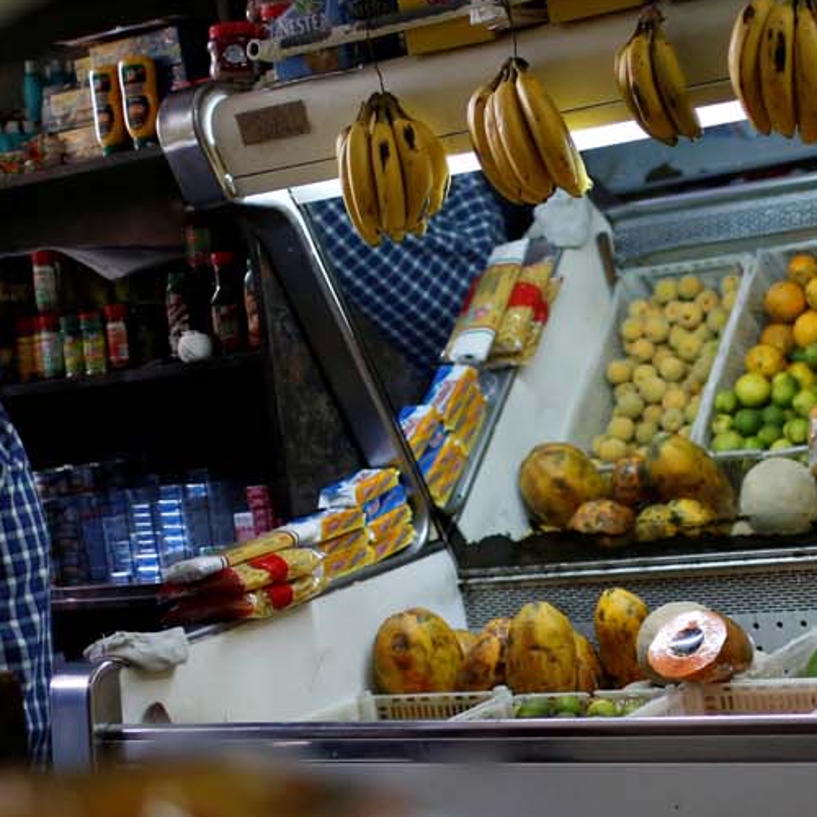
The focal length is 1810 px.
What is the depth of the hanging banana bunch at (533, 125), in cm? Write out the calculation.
Edge pixels: (508, 58), (582, 197)
Real span ≈ 29.3 cm
Span in pixels = √((582 − 508)² + (197 − 58)²) = 157 px
Distance = focal length × real span ÷ span in pixels = 1810 × 29.3 ÷ 157 = 337.8 cm
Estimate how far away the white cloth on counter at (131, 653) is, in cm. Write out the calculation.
Edge pixels: (85, 658), (190, 648)
Real span ≈ 21.0 cm
Span in pixels = √((190 − 85)² + (658 − 648)²) = 105 px
Distance = focal length × real span ÷ span in pixels = 1810 × 21.0 ÷ 105 = 362.0 cm
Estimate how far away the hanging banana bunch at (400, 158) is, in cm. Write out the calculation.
Edge pixels: (380, 90), (380, 245)
Real span ≈ 29.9 cm
Span in pixels = 245 − 90 = 155 px
Distance = focal length × real span ÷ span in pixels = 1810 × 29.9 ÷ 155 = 349.2 cm
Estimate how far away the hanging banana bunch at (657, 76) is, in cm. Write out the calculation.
Edge pixels: (642, 8), (686, 141)
Real span ≈ 25.0 cm
Span in pixels = √((686 − 642)² + (141 − 8)²) = 140 px
Distance = focal length × real span ÷ span in pixels = 1810 × 25.0 ÷ 140 = 323.2 cm
